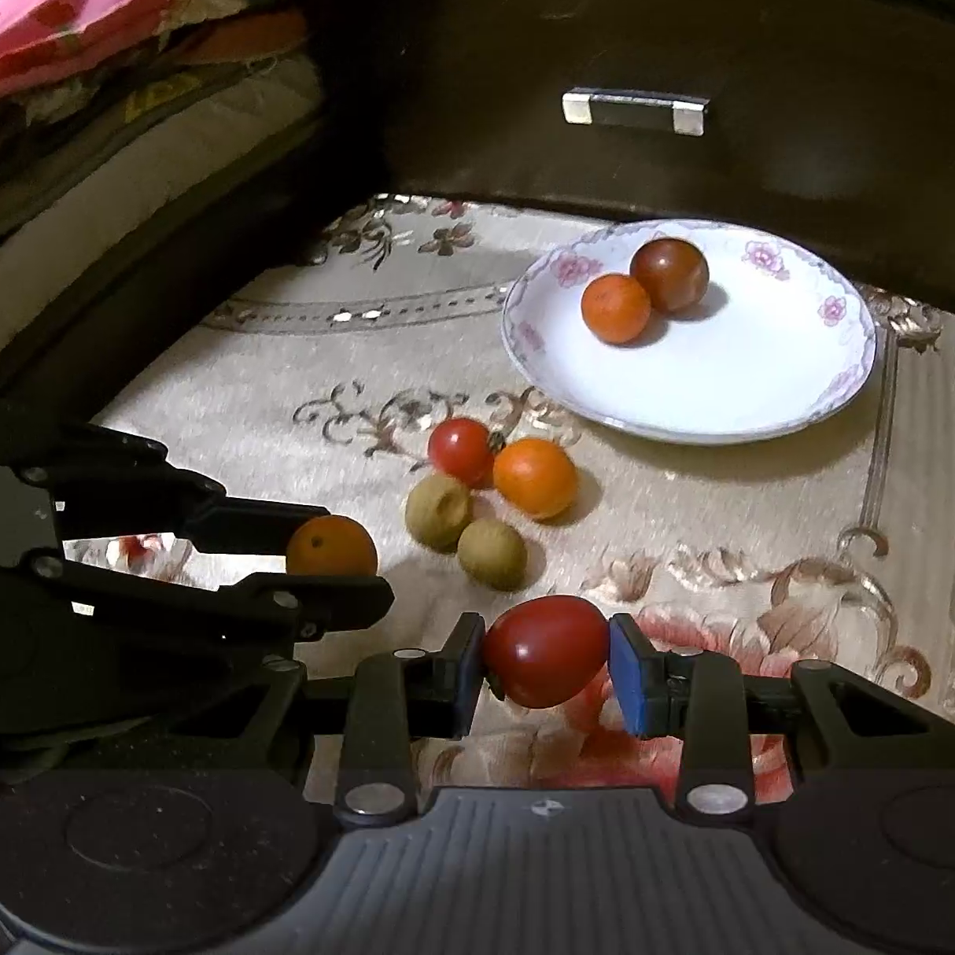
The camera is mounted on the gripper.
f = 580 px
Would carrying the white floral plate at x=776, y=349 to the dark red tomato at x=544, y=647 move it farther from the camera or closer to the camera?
Closer
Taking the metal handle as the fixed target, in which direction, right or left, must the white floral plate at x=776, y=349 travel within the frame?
Left
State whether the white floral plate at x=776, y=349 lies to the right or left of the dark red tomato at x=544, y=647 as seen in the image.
Right
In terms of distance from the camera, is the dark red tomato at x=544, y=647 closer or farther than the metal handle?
Closer
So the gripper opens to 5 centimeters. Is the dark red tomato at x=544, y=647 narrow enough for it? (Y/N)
Y
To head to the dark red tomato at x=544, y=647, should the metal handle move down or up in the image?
Down
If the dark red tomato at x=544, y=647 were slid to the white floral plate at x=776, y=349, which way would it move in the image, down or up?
Up
